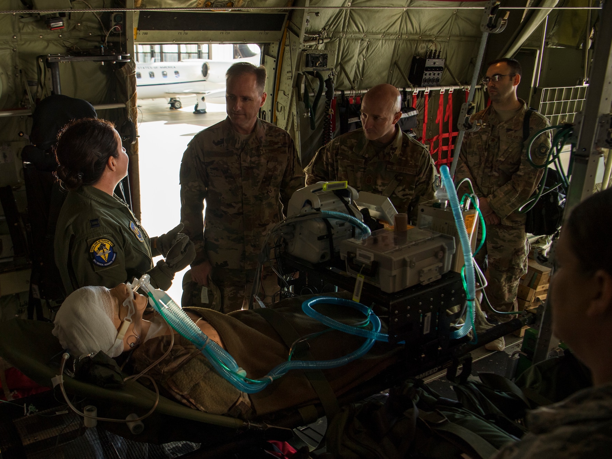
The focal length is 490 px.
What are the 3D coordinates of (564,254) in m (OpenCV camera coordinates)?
(0.53, 0.05, 1.01)

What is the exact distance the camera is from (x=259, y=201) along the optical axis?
10.8 feet

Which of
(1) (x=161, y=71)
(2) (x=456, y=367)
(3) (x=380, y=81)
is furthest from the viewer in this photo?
(1) (x=161, y=71)

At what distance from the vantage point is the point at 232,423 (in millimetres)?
1759

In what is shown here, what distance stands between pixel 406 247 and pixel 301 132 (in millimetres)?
3152

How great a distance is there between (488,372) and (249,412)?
3.39 ft

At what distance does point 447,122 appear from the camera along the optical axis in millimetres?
6099

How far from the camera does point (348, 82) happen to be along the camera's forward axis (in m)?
5.14

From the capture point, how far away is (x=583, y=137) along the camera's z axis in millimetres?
2225

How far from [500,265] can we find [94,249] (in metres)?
3.15

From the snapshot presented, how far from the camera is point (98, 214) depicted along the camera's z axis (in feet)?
7.37

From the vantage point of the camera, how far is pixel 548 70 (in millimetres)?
6089

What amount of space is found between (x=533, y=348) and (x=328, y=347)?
3.97ft

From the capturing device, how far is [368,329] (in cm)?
214

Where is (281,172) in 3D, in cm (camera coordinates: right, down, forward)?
(-17, -38, 329)

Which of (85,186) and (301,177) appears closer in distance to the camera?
(85,186)

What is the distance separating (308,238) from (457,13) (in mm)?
4330

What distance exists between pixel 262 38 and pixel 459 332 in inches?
132

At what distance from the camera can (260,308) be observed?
2.28 metres

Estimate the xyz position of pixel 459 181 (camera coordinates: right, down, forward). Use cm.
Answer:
(133, -42, 424)

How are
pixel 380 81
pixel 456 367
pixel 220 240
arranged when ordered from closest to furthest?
pixel 456 367
pixel 220 240
pixel 380 81

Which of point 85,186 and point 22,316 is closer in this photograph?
point 85,186

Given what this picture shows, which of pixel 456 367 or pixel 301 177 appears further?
pixel 301 177
